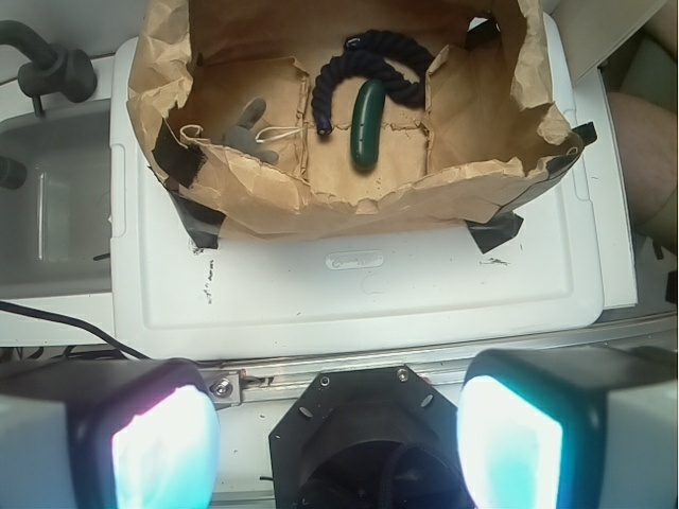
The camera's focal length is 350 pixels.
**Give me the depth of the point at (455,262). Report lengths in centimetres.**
about 28.8 centimetres

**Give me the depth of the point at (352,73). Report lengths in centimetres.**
about 29.6 centimetres

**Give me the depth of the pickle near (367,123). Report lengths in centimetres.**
about 27.7 centimetres

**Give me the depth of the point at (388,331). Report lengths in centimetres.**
about 28.5 centimetres

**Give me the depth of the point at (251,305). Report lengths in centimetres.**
about 29.0 centimetres

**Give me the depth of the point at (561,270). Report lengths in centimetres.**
about 28.5 centimetres

